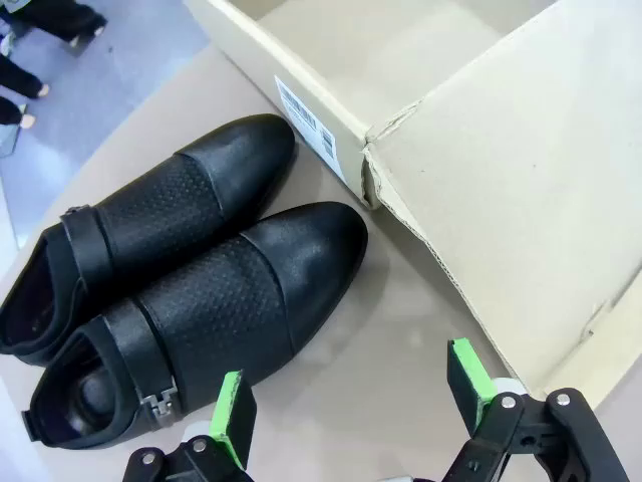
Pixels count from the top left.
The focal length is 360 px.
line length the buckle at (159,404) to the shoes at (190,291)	6.9 centimetres
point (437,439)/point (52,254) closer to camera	Point (52,254)
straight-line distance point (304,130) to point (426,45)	14.7 centimetres
